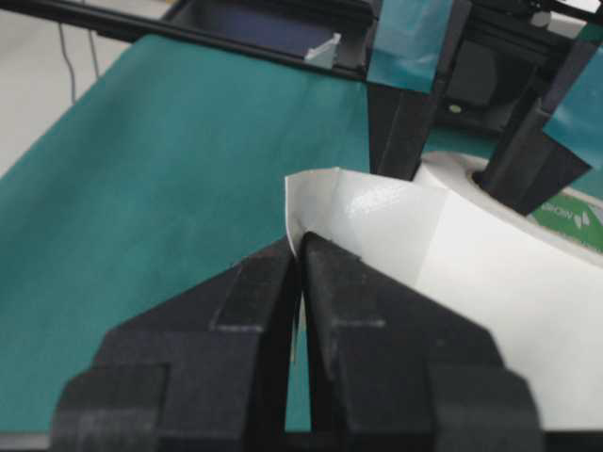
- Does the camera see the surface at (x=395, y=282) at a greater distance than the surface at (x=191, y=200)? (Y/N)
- N
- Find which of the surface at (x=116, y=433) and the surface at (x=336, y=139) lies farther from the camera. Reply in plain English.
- The farther one is the surface at (x=336, y=139).
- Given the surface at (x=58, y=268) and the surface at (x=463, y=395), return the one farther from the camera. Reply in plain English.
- Looks like the surface at (x=58, y=268).
